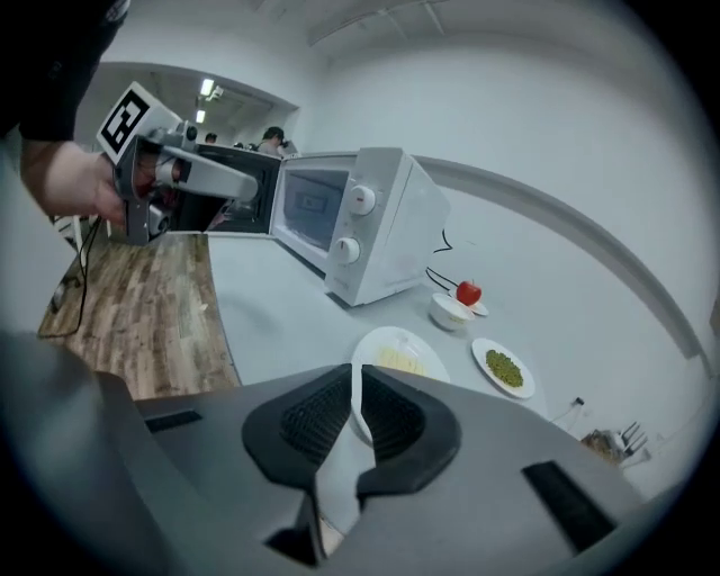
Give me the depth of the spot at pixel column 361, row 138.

55.3in

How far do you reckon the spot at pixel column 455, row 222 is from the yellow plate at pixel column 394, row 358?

52.1in

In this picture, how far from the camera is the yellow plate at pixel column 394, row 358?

8.1in

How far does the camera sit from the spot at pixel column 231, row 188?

4.8in

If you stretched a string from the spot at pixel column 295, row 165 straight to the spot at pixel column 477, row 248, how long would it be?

50.2in

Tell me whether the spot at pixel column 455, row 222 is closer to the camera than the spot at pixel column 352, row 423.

no

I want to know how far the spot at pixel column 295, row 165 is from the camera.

15.1in

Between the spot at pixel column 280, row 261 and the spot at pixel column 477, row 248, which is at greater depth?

the spot at pixel column 477, row 248

